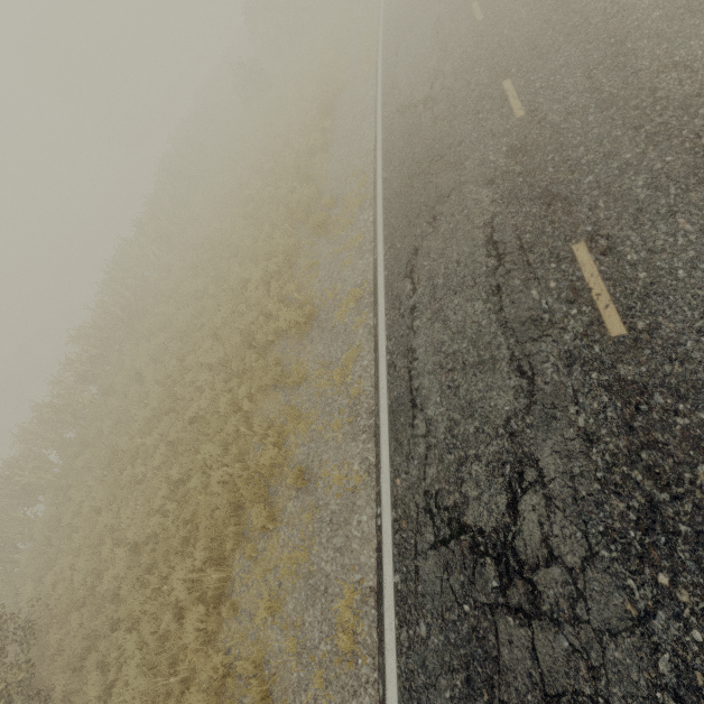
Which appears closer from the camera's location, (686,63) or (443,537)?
(443,537)

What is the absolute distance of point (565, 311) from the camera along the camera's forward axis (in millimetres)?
5325

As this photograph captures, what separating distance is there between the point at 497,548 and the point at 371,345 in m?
4.24

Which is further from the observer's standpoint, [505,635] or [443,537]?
[443,537]

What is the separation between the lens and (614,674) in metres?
3.44

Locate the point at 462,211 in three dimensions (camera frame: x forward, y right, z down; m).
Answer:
(7.57, 2.32, -2.96)

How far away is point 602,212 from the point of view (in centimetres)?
573

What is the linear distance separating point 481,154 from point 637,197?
3.59 m

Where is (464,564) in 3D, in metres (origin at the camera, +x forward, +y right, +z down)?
(4.59, 1.44, 2.71)

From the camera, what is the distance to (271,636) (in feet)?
19.1

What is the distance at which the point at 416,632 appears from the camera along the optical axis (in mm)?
4572

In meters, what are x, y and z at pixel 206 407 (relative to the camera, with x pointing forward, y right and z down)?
(10.07, -4.09, 1.56)

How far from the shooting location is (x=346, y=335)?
26.8 feet

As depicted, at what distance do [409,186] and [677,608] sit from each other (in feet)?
29.2

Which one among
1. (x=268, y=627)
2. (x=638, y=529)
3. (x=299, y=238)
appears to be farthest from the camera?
(x=299, y=238)

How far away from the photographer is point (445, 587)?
4.60 m

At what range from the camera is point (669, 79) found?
20.5 feet

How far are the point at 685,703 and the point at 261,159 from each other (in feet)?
63.3

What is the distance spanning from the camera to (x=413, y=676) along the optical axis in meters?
4.38

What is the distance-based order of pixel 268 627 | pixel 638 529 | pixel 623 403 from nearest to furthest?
pixel 638 529 → pixel 623 403 → pixel 268 627

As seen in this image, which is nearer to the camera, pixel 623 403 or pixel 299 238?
pixel 623 403

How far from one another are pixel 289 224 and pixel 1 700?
13603 millimetres

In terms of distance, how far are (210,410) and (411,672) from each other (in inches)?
293
